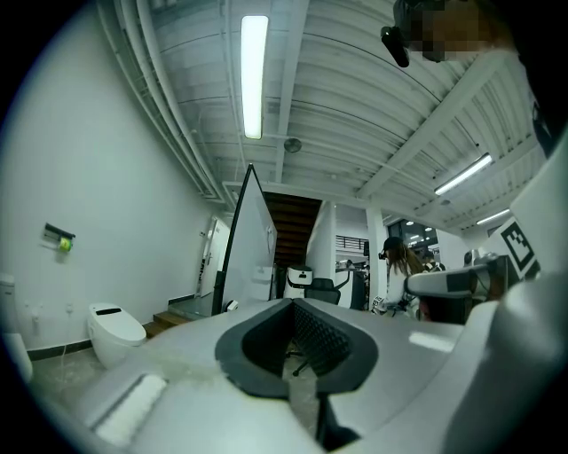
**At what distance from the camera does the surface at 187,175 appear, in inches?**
79.1

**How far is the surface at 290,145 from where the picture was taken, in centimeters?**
133.8

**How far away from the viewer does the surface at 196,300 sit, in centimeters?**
235.2

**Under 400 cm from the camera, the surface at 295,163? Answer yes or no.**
Yes.

